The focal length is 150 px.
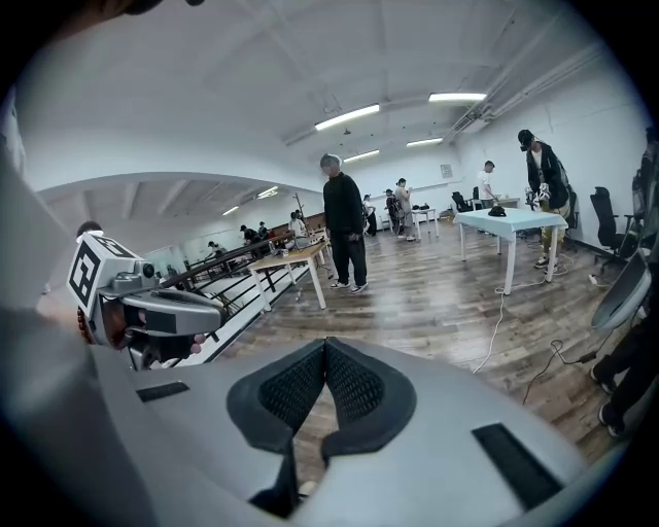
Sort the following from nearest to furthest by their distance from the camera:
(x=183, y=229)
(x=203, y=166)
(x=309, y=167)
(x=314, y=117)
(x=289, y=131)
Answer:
(x=203, y=166), (x=314, y=117), (x=289, y=131), (x=309, y=167), (x=183, y=229)

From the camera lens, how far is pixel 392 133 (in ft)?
14.079

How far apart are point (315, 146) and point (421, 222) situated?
16.948ft

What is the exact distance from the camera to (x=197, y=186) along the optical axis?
13.296ft

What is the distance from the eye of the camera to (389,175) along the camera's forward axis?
18.635 ft

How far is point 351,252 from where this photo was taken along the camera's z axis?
6.677ft

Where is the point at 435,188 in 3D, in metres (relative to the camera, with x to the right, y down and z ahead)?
(4.397, -2.942, 5.292)

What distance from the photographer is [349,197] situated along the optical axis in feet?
5.750

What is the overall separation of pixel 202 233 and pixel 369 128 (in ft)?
25.951

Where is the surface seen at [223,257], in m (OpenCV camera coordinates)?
(-1.406, -0.040, 1.893)

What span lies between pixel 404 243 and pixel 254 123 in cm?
451.7

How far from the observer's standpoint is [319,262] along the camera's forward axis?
13.486ft

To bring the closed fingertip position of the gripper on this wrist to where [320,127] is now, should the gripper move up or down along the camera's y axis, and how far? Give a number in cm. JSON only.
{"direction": "up", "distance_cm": 259.4}

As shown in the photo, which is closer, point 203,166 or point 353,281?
point 203,166

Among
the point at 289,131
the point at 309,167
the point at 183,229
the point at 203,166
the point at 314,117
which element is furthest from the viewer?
the point at 183,229

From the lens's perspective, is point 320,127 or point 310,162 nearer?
point 320,127

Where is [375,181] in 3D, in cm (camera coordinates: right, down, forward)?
(200.2, -331.1, 595.1)

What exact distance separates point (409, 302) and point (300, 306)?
1457 mm

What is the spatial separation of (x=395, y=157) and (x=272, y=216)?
568.0 cm

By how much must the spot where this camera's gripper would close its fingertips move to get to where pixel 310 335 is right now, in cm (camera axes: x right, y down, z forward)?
(-17.0, 72.6, 142.8)

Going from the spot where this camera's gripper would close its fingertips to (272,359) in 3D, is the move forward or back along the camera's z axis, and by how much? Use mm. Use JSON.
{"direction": "back", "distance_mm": 31}

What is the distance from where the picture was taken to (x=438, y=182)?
514.5 cm

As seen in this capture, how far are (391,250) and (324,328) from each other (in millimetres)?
2753

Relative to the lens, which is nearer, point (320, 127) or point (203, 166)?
point (203, 166)

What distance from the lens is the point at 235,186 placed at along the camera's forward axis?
201.52 inches

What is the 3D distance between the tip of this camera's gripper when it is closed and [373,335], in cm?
143.1

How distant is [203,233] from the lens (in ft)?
19.814
